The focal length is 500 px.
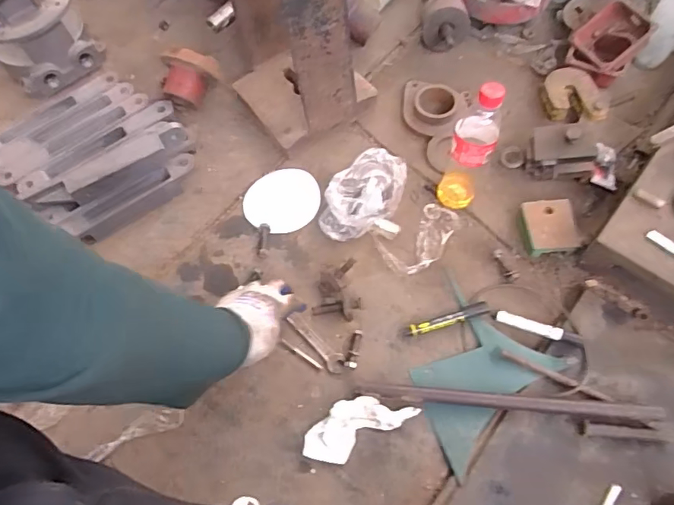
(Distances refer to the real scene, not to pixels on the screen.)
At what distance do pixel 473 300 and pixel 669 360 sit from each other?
0.911ft

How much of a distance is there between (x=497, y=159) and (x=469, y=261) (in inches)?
7.83

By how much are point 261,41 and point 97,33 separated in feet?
1.380

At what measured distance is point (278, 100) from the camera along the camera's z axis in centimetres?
91.5

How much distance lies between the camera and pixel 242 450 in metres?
0.693

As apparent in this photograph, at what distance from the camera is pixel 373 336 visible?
749 mm

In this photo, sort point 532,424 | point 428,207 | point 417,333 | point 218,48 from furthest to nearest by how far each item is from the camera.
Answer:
point 218,48 > point 428,207 > point 417,333 > point 532,424

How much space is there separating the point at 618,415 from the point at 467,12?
73.9 centimetres

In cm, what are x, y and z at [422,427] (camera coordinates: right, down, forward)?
(11.7, 24.0, 69.2)

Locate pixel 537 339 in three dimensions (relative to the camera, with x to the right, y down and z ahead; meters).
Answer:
(0.294, 0.128, 0.741)

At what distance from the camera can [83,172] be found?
83.3 centimetres

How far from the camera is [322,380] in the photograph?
725 millimetres

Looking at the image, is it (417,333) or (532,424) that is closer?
(532,424)

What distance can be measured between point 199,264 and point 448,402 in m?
0.438

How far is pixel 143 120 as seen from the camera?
0.917 metres

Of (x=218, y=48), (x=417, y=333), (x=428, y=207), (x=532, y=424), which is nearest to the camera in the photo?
(x=532, y=424)

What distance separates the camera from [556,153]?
809mm

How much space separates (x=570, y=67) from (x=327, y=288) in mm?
612

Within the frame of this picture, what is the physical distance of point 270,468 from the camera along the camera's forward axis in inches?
26.82

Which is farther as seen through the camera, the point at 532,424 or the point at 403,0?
the point at 403,0

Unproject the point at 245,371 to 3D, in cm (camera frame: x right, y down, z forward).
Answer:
(-13.2, 17.3, 72.9)

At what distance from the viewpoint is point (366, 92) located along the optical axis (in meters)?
0.909

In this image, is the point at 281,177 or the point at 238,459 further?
the point at 281,177
